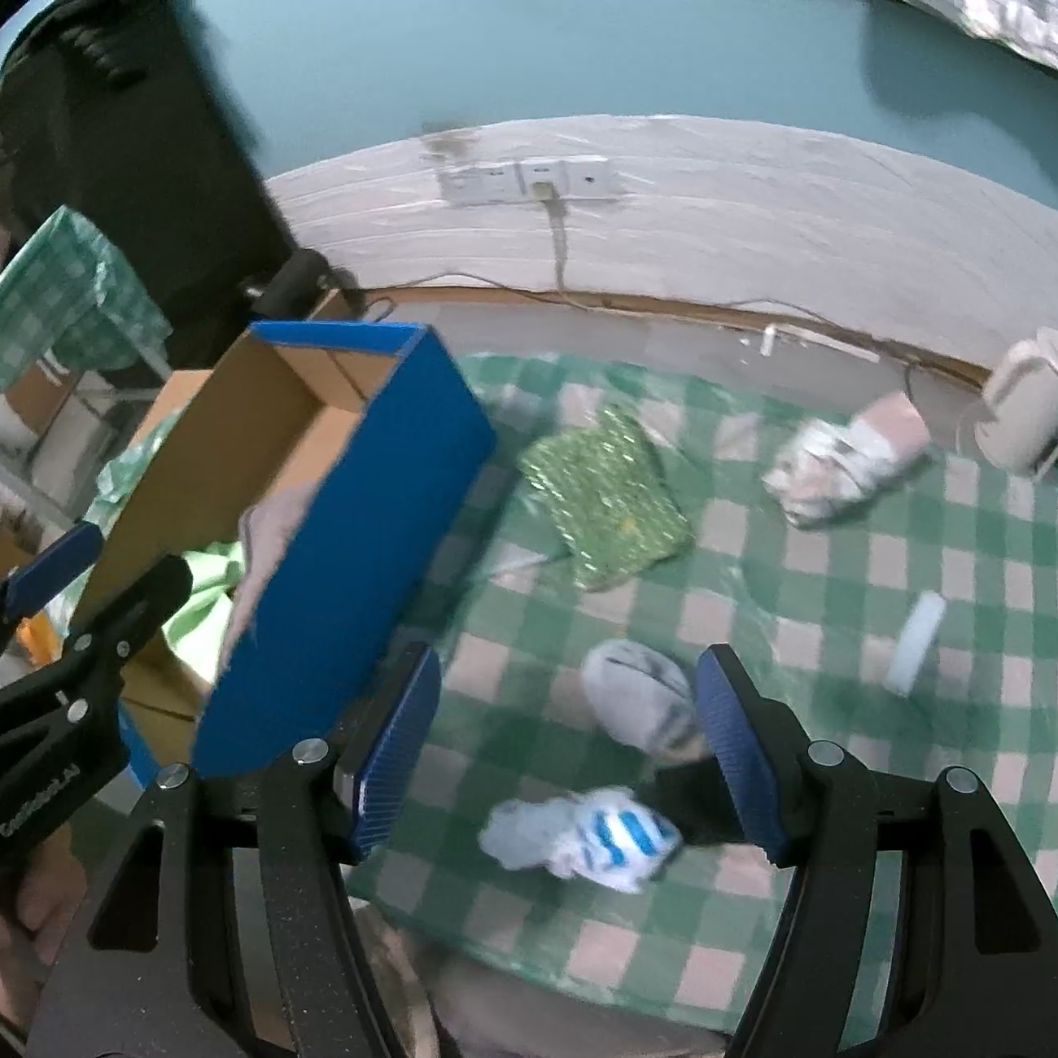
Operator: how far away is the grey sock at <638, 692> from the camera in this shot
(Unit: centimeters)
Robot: approx. 22.8 centimeters
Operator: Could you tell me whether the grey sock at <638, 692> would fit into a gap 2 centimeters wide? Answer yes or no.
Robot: no
